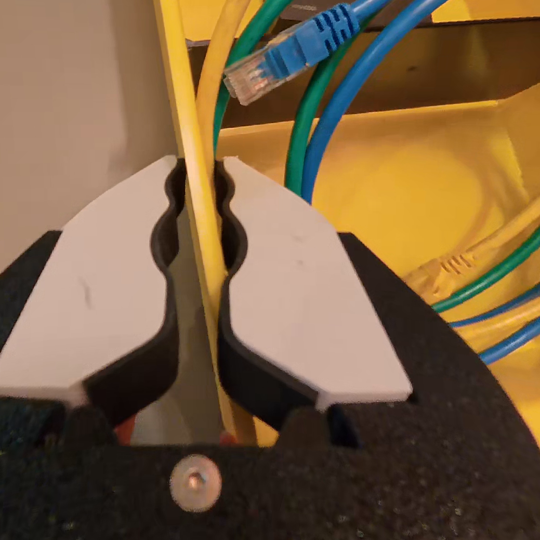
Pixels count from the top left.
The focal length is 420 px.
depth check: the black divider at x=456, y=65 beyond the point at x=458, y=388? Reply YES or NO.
YES
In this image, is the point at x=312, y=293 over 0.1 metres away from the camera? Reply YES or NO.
NO
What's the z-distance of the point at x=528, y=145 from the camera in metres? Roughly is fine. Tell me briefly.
0.24 metres or so.
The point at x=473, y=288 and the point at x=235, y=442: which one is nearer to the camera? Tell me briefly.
The point at x=235, y=442 is closer.
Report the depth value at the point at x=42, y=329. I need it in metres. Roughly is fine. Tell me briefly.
It's about 0.07 metres away.
